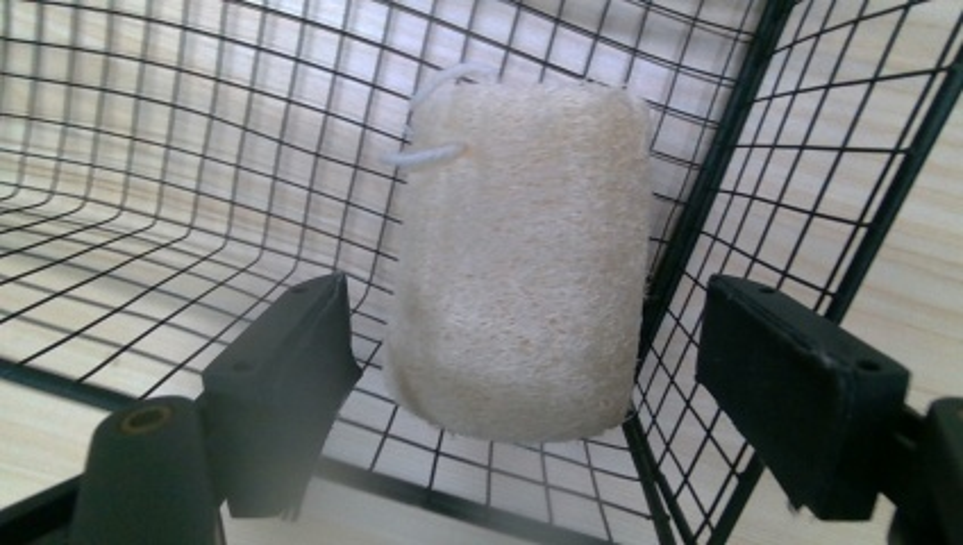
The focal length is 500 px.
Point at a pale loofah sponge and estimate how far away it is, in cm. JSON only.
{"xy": [512, 339], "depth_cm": 10.6}
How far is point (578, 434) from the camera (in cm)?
11.1
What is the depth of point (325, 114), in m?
0.163
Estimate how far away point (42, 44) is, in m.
0.168
